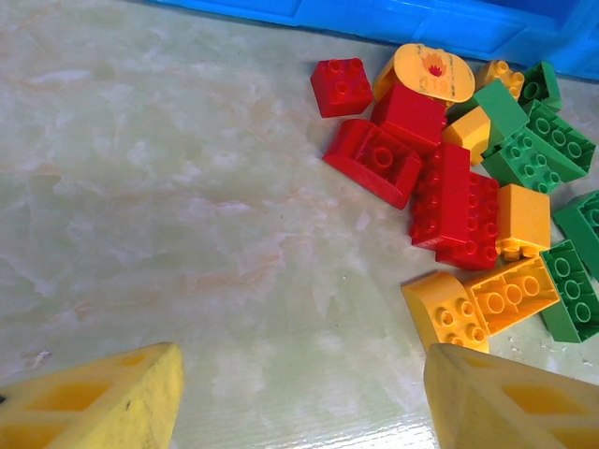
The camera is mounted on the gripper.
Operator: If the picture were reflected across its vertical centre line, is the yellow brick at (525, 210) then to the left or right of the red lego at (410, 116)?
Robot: left
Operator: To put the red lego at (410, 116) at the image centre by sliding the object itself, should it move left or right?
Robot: left
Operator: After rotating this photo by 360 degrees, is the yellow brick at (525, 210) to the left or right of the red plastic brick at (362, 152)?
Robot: right
